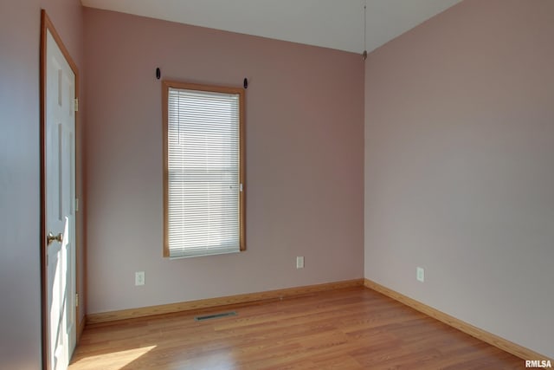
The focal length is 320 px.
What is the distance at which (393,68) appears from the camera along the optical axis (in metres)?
3.42

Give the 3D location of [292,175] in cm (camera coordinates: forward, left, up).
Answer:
(348, -16, 10)

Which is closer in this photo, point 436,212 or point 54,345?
point 54,345

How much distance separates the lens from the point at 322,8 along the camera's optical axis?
9.13ft

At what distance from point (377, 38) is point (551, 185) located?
2.12 m

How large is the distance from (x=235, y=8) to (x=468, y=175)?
7.88 feet

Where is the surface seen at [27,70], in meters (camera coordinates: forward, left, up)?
(1.41, 1.09, 0.50)

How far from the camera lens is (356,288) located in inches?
146

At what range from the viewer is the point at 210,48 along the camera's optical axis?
10.3 ft

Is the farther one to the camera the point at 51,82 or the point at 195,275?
the point at 195,275

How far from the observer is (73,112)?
241 centimetres

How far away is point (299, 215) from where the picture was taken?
139 inches

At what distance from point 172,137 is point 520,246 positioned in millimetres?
2932

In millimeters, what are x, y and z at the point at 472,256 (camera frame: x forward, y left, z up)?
(2619, -1580, -575)

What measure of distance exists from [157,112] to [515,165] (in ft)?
9.64

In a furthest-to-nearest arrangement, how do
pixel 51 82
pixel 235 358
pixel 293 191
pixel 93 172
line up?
pixel 293 191 > pixel 93 172 > pixel 235 358 > pixel 51 82

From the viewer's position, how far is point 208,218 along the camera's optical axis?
3162 mm

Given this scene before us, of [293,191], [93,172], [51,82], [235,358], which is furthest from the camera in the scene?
[293,191]

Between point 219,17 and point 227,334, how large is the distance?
2749 millimetres

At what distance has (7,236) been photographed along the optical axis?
1.18 m

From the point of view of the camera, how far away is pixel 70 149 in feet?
7.68

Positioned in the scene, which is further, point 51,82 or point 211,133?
point 211,133

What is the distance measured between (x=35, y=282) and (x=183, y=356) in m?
1.20
